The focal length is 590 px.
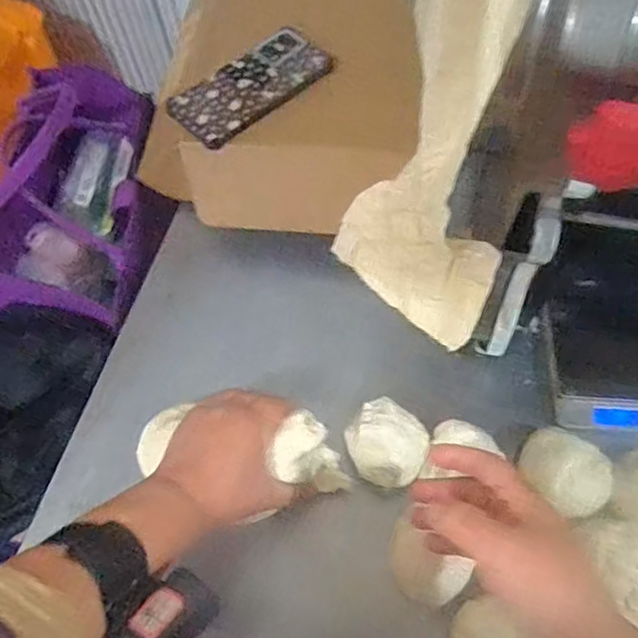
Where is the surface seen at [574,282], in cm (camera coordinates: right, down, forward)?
(25.5, -3.6, 59.2)

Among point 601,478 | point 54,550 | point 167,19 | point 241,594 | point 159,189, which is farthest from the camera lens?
point 167,19

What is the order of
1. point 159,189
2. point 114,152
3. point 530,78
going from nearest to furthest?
1. point 530,78
2. point 159,189
3. point 114,152

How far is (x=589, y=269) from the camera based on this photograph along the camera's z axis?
1.928 ft

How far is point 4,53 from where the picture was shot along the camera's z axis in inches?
36.05

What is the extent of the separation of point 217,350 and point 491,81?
0.375 m

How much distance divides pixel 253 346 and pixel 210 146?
0.204 meters

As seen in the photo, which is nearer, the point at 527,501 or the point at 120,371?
the point at 527,501

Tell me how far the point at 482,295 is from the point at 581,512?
19.2 cm

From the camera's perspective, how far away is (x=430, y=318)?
1.504 feet

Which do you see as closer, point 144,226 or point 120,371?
point 120,371

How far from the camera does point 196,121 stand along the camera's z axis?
1.954ft

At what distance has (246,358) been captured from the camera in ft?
1.920

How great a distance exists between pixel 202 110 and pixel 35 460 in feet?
1.358

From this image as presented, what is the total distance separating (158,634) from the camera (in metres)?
0.336

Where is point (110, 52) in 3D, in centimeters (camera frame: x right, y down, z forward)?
(-37.1, -47.3, 105.3)

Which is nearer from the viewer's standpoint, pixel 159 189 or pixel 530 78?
pixel 530 78

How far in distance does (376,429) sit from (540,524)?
0.176 metres

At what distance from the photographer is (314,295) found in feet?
1.958

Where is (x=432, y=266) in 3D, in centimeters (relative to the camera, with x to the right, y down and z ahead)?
(8.4, -3.9, 44.1)

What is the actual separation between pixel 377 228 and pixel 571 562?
267 millimetres

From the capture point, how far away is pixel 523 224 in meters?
0.403

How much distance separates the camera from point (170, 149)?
605mm
